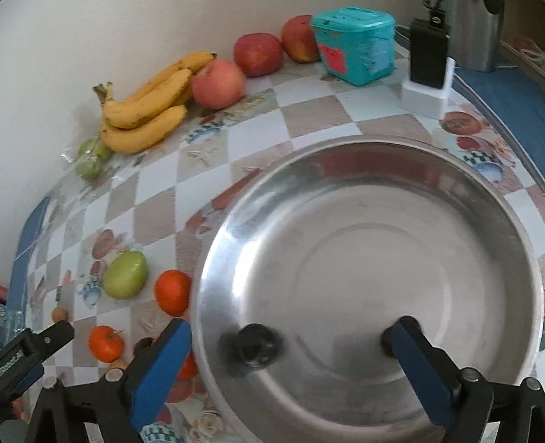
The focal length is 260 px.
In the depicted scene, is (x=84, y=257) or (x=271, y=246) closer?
(x=271, y=246)

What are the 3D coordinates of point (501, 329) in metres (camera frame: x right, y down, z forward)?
(0.152, 0.067, 0.107)

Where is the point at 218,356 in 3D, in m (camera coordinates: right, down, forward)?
(-0.037, 0.086, 0.148)

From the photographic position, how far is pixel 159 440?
0.14 meters

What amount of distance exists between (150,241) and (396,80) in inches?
13.51

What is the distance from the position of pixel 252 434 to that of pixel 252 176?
0.694 feet

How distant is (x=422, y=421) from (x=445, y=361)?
91 millimetres

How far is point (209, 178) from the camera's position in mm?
261

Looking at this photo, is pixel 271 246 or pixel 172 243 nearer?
pixel 271 246

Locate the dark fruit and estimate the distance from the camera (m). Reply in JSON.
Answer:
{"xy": [256, 350], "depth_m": 0.148}

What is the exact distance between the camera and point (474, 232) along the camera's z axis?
147 mm

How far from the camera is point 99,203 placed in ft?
1.08

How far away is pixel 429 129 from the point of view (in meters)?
0.21

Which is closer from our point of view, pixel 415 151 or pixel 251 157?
pixel 415 151

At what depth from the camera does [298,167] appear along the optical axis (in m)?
0.19

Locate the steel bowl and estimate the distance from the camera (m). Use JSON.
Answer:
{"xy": [375, 289], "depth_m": 0.160}

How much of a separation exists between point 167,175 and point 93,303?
181mm

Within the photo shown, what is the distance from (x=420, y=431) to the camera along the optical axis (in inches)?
3.81

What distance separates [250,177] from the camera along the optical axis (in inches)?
9.57
